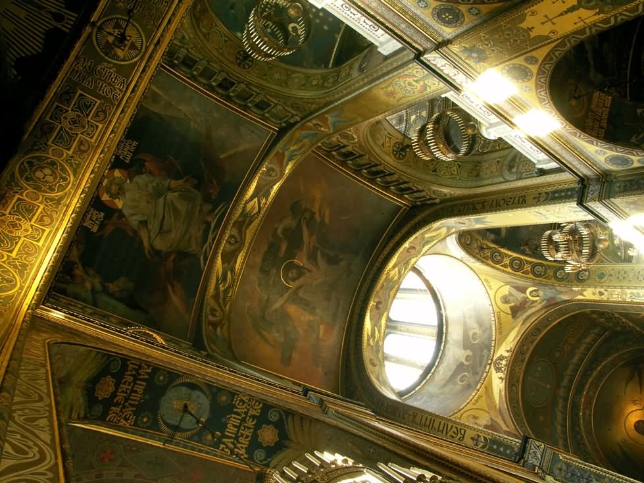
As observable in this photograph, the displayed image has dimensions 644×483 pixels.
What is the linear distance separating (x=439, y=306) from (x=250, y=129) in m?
5.52

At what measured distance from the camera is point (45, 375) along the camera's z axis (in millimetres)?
3502

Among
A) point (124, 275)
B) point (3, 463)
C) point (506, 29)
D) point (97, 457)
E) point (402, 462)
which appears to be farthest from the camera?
point (124, 275)

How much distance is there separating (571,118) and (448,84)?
4.33ft

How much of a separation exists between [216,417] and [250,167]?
506 cm

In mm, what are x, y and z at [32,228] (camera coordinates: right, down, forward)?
(-2392, -111, 4766)

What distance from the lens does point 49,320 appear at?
4781 mm

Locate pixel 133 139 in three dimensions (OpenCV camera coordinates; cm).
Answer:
(-260, -141, 798)

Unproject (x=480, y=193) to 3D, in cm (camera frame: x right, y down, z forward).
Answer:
(245, -74, 891)

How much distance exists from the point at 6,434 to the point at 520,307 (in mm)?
9666

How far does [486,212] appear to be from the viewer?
8.65 meters

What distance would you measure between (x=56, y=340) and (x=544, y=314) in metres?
8.76

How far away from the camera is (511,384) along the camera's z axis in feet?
35.1

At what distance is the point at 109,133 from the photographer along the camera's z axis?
4855 millimetres

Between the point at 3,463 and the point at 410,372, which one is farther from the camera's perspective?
the point at 410,372

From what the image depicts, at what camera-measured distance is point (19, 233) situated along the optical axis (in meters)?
4.68

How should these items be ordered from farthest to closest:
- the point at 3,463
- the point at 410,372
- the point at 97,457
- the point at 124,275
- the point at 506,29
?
the point at 410,372 → the point at 124,275 → the point at 506,29 → the point at 97,457 → the point at 3,463

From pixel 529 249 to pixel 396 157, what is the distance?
3.18 m

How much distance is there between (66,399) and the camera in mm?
3725

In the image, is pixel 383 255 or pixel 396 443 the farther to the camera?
pixel 383 255

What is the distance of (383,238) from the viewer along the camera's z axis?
33.6 feet

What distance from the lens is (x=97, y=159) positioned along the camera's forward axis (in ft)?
16.0

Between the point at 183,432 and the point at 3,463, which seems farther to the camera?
the point at 183,432
